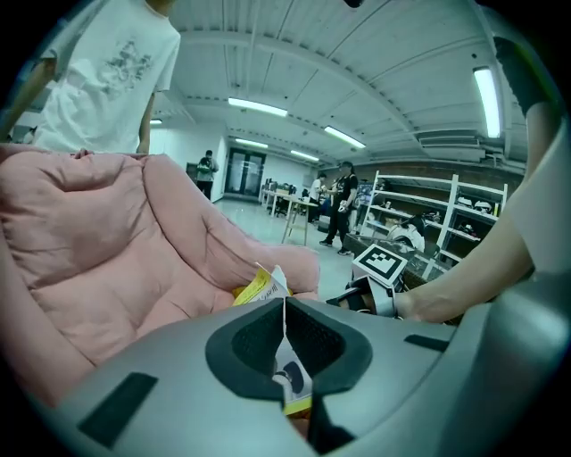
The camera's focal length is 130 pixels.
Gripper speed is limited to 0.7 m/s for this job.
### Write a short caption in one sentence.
A gripper holds a yellow and white packet beside a padded pink chair in a large workshop-like room.

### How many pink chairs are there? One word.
One

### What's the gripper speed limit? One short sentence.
The gripper speed limit is 0.7 m/s.

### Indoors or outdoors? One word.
Indoors

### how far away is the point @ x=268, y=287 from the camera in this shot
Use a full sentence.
Seen from the camera, the point @ x=268, y=287 lies at a depth of 0.25 meters.

